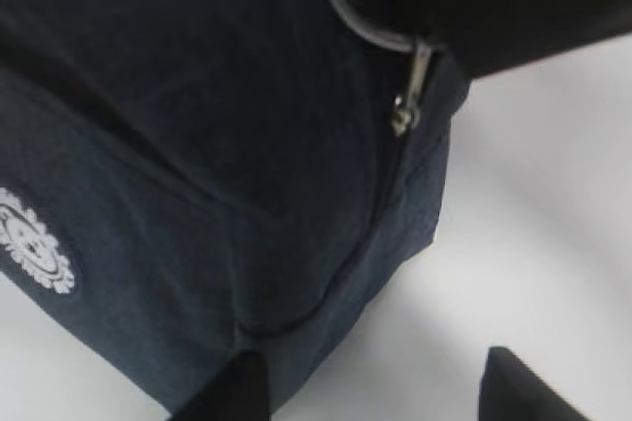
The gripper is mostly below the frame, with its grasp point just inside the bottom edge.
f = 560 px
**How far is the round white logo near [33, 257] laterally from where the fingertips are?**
Should be 9 centimeters left.

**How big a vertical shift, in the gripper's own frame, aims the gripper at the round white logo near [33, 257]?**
Moving 2 centimeters up aligns it.

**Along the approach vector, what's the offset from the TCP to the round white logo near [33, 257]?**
Around 4 centimeters to go.

